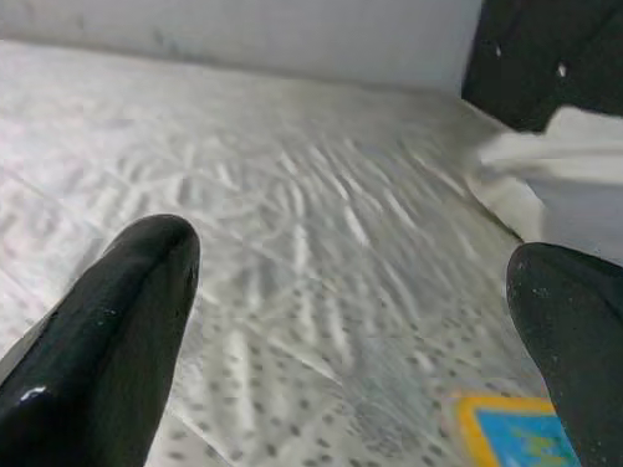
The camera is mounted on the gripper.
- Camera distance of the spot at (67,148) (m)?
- around 0.705 m
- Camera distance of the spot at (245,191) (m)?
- around 0.658 m
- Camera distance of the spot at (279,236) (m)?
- around 0.565 m
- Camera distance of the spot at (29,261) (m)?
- around 0.460 m
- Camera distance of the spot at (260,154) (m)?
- around 0.787 m
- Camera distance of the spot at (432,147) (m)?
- around 0.966 m
